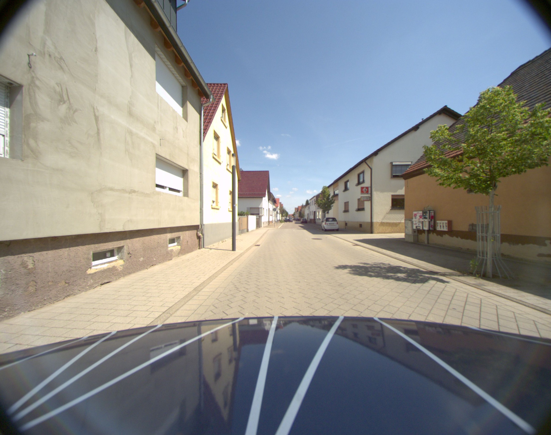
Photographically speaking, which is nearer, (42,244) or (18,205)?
(18,205)

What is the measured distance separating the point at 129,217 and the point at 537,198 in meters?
11.8

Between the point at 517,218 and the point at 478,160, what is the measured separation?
11.7 ft

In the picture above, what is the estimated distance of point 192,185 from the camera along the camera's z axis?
802 centimetres

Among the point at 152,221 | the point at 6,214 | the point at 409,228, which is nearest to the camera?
the point at 6,214

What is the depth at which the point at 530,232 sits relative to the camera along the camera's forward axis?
244 inches

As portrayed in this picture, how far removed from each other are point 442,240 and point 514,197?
3512 millimetres

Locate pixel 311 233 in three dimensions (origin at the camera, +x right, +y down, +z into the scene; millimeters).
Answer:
(3314, 1347, 18589)

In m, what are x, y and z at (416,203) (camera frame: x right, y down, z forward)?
(8.36, -0.97, 11.59)

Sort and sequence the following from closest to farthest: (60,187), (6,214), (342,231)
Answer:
(6,214)
(60,187)
(342,231)

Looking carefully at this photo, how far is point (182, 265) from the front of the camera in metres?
6.66

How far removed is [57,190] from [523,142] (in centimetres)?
942

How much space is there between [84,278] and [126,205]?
5.68ft

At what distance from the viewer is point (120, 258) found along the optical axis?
4.70 meters

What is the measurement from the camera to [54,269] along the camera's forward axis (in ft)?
10.9

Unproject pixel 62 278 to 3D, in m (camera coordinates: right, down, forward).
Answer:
(-3.83, 1.06, 3.46)

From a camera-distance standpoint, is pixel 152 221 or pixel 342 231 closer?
pixel 152 221

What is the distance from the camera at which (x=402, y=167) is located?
16843 mm

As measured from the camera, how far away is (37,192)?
117 inches

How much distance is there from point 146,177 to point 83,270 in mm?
2667

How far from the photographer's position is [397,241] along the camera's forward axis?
482 inches

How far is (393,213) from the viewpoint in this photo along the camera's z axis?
17085mm

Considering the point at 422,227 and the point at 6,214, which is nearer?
the point at 6,214
